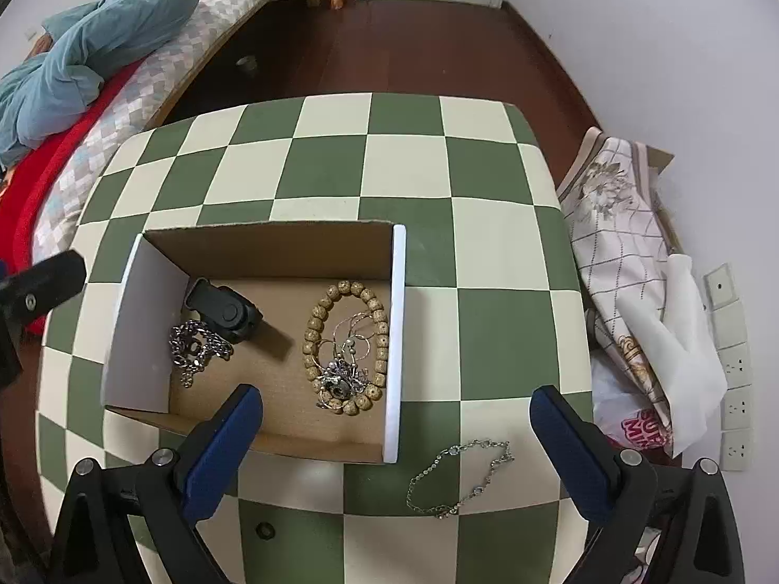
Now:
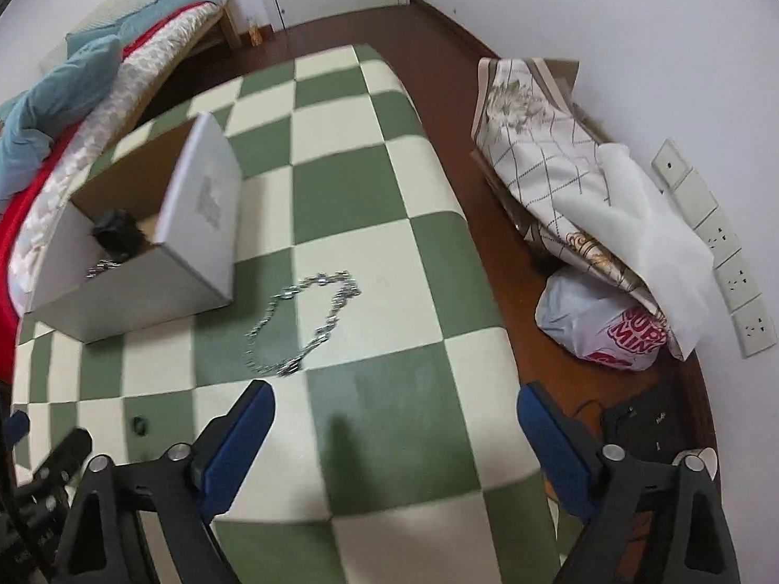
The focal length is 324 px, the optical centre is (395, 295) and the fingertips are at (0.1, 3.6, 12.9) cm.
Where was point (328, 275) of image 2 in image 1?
[491, 441]
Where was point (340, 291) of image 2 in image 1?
[499, 459]
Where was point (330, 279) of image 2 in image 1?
[492, 445]
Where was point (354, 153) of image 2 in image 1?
[520, 293]
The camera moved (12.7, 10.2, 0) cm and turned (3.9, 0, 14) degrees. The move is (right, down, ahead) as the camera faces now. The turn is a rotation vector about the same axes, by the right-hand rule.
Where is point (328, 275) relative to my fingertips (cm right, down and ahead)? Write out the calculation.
In image 1: (491, 441)
Lens distortion: too large to triangulate
Depth ≈ 18.8 cm
Right of the camera = (x - centre x) · depth / focal length = (328 - 395) · 18.8 / 324 = -3.9 cm
Down from the camera = (y - centre y) · depth / focal length = (275 - 295) · 18.8 / 324 = -1.2 cm
From the fingertips = (right, down, depth) - fingertips = (-3.9, -1.2, 18.8) - (0.1, 3.6, 12.9) = (-4.0, -4.8, 5.9) cm
Is that point where the fingertips would close? no
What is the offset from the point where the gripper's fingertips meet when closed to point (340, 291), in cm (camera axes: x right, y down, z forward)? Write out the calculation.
In image 1: (499, 459)
Lens distortion: too large to triangulate
Depth ≈ 18.3 cm
Right of the camera = (x - centre x) · depth / focal length = (340 - 395) · 18.3 / 324 = -3.1 cm
Down from the camera = (y - centre y) · depth / focal length = (291 - 295) · 18.3 / 324 = -0.2 cm
From the fingertips = (right, down, depth) - fingertips = (-3.1, -0.2, 18.3) - (0.1, 3.6, 12.9) = (-3.2, -3.8, 5.4) cm
Is that point where the fingertips would close? no
